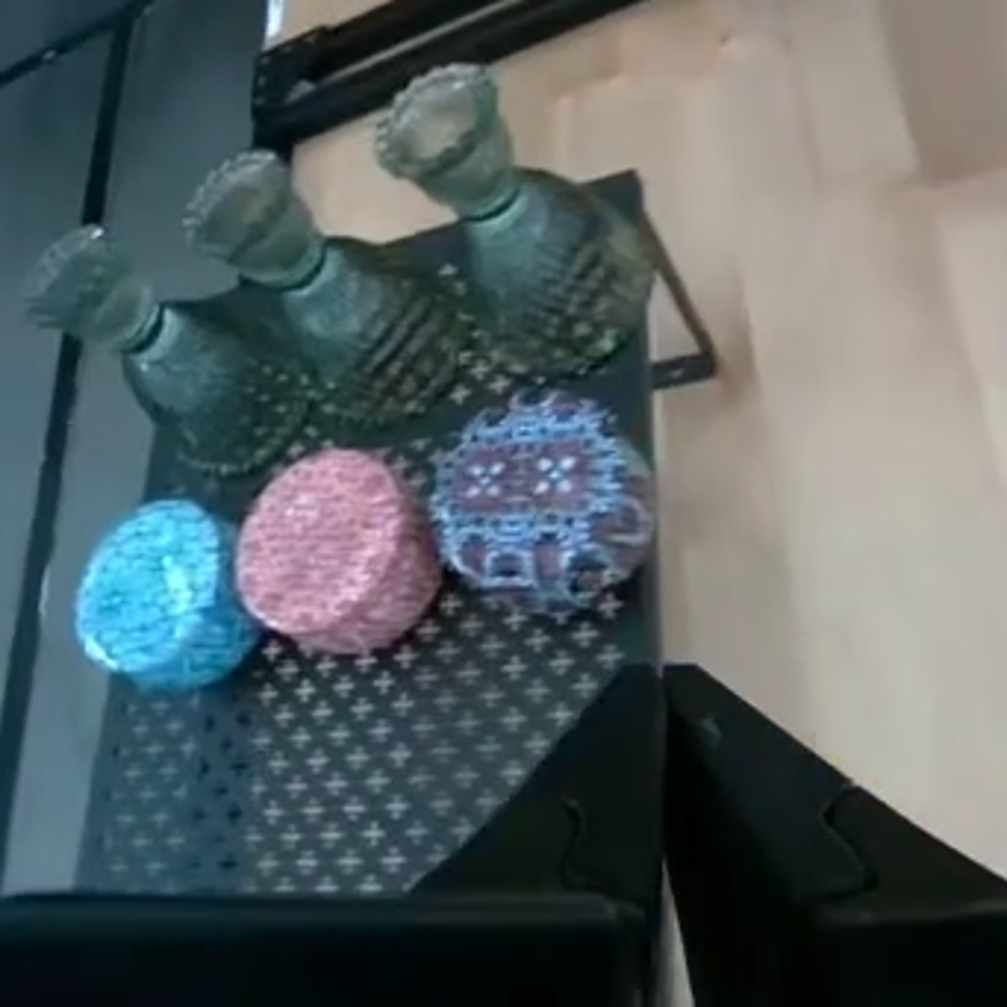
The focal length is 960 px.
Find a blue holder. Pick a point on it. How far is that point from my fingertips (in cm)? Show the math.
Where the fingertips would meet: at (653, 707), depth ≈ 11.0 cm
Blue holder: at (166, 593), depth ≈ 30.9 cm
Forward = object depth − fingertip depth = 30.9 − 11.0 = 19.9 cm
Right of the fingertips ≈ -14.0 cm
Down from the fingertips ≈ -0.2 cm
Straight-line distance = √(forward² + right² + down²) = √(19.9² + (-14.0)² + (-0.2)²) = 24.3 cm
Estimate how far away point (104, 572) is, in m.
0.32
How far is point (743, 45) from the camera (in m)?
0.53
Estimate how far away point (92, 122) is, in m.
2.32
